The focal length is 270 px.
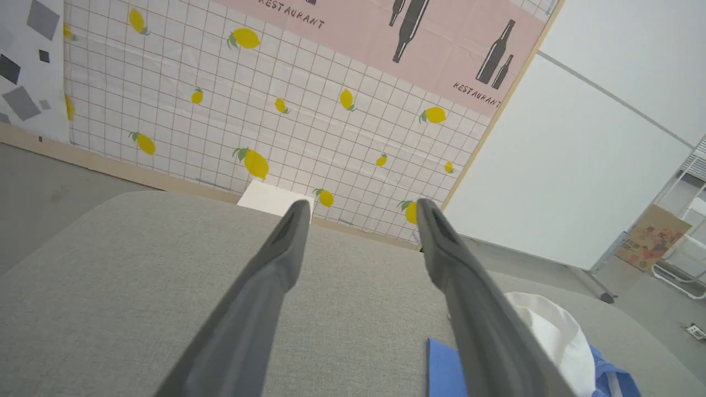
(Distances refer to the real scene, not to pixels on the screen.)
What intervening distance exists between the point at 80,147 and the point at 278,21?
30.12 inches

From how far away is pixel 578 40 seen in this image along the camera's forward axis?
1.061 metres

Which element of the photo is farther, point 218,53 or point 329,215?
point 329,215

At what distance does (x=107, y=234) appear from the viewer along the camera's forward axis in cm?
30.1

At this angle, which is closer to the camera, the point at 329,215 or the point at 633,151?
the point at 329,215

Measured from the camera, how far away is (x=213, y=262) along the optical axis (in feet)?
1.031

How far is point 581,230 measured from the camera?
1426 millimetres

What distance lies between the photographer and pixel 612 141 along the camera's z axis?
1205 mm

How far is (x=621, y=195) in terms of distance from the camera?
1344 mm

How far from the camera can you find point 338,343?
0.271 meters

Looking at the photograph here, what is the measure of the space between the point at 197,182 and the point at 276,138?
32.6 cm

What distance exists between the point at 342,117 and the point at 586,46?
107.5 centimetres

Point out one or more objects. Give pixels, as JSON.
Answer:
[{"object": "garment", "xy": [545, 337]}]

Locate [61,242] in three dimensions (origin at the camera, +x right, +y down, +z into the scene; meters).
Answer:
(-0.304, 0.056, 0.269)

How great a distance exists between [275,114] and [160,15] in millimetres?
386

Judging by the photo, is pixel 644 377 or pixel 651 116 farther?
pixel 651 116

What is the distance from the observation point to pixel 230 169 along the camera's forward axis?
36.02 inches

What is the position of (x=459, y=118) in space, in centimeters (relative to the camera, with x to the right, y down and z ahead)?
(34.9, -23.1, 88.7)
